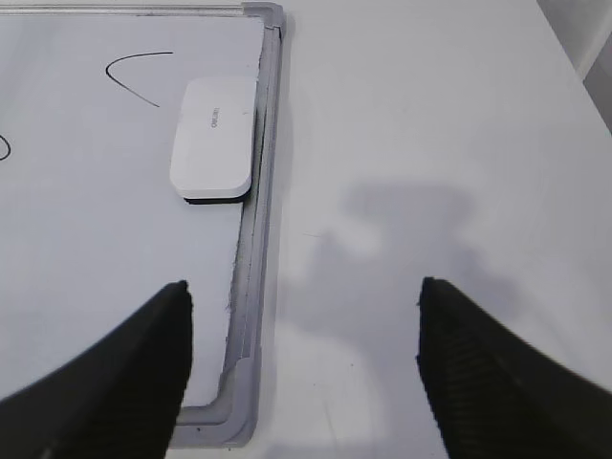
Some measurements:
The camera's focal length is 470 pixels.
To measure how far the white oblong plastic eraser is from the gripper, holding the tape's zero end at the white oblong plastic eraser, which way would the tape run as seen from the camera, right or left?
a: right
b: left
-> a
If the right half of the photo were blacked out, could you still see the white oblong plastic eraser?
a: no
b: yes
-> b
